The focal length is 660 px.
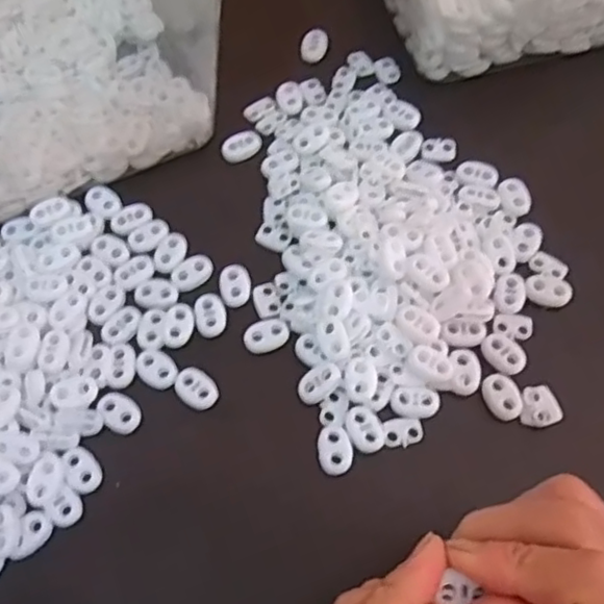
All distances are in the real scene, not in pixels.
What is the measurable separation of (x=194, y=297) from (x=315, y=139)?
0.119 meters

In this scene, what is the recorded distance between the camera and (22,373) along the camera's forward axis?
310 millimetres

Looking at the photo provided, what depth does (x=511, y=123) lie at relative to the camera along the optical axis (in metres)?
0.399

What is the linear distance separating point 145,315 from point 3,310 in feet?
0.226

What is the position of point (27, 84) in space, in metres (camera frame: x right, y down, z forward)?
(-0.162, -0.128, 0.389)

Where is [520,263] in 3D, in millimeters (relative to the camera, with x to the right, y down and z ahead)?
(114, -20, 353)

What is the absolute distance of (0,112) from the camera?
37.3 cm

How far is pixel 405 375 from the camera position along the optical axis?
12.58 inches

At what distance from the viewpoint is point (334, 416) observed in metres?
0.313

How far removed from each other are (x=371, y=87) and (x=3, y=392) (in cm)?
27.6

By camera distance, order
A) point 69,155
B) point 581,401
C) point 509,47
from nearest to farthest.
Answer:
point 581,401 < point 69,155 < point 509,47

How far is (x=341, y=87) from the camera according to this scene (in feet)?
1.359

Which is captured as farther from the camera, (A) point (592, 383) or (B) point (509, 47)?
(B) point (509, 47)

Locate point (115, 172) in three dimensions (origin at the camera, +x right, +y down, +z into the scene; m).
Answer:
(-0.107, -0.074, 0.376)

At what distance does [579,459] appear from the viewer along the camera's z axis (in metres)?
0.309

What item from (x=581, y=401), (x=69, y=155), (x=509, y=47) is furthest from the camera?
(x=509, y=47)

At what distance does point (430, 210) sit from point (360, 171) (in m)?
0.046

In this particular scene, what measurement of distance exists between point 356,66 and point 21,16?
20.6 centimetres

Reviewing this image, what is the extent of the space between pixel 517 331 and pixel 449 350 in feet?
0.121

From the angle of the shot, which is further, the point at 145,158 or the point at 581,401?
the point at 145,158

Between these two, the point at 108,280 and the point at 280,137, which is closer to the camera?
the point at 108,280

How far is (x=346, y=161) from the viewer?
379 mm

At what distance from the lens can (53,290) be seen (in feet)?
1.101
